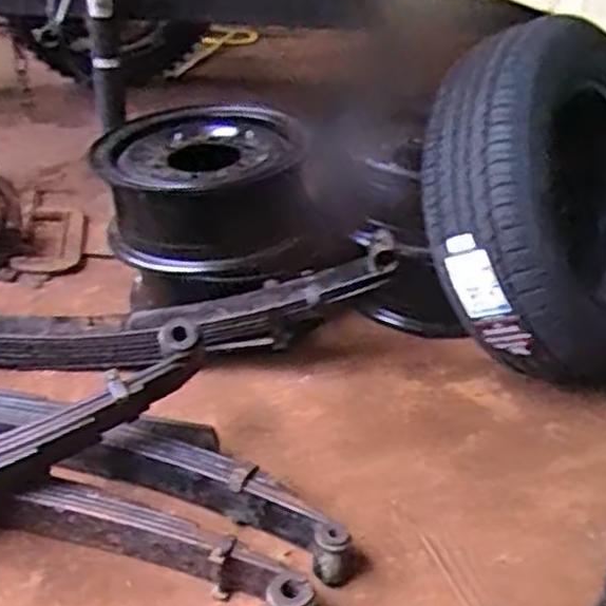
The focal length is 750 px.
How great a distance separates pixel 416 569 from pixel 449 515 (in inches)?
4.95

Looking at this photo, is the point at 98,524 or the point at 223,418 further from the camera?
the point at 223,418

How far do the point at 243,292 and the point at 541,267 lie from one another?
0.520 metres

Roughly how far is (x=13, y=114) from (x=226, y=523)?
1.657m

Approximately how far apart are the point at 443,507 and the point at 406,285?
1.620ft

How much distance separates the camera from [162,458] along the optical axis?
111.8 cm

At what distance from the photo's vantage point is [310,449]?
124.2 cm

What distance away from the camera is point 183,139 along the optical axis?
153.1 centimetres

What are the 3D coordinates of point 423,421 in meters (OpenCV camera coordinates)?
(0.214, 0.210, 1.313)

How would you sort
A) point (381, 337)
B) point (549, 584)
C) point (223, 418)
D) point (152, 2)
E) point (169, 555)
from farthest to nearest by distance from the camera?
point (152, 2) → point (381, 337) → point (223, 418) → point (549, 584) → point (169, 555)

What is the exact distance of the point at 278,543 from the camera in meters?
1.091

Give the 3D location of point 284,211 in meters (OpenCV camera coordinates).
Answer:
(-0.032, -0.163, 1.377)

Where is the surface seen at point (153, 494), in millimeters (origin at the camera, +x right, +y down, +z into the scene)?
(-226, 291, 1131)

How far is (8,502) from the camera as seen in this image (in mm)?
1042

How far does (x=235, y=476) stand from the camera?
1.080m

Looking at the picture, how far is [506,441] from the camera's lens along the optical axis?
4.195 feet

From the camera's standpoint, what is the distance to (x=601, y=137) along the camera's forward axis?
1.450 meters

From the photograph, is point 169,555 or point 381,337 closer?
point 169,555

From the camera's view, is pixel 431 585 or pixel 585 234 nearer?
pixel 431 585

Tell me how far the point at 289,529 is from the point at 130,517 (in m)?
0.227

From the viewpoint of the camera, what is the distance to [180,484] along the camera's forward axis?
3.653 ft

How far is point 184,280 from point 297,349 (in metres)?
0.258

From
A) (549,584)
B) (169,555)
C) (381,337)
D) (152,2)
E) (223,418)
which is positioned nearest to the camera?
(169,555)
